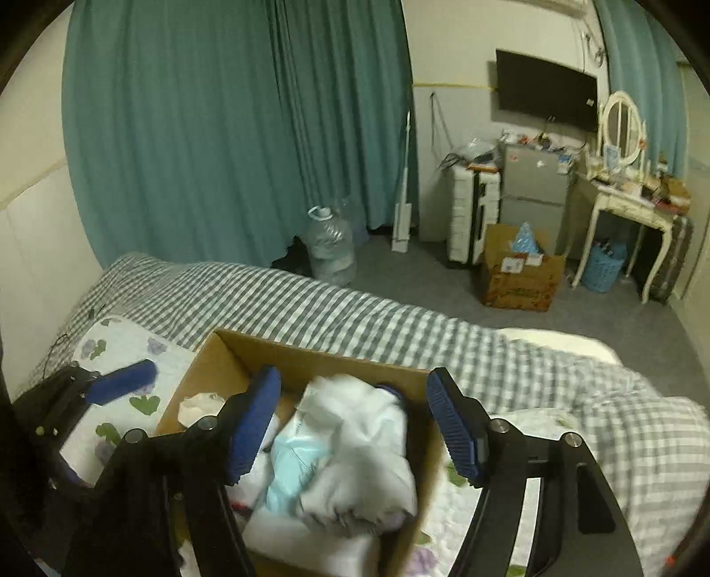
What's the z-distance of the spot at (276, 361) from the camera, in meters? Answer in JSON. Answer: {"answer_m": 0.238}
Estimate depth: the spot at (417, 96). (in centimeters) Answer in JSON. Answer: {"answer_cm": 138.5}
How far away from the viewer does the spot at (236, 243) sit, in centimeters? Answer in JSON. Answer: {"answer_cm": 146.6}
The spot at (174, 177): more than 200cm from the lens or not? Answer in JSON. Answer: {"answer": false}
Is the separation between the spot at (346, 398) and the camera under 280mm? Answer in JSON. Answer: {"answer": true}
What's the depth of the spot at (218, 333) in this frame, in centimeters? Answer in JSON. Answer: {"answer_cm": 23.7}
